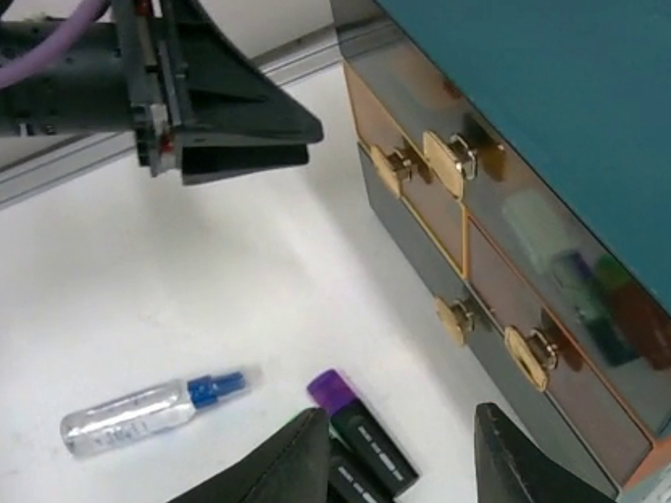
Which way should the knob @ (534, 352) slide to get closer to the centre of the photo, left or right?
left
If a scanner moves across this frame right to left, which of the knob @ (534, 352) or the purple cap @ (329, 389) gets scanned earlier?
the knob
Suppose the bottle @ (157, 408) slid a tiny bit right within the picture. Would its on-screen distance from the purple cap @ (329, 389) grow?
no
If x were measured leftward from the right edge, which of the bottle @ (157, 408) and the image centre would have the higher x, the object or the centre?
the object
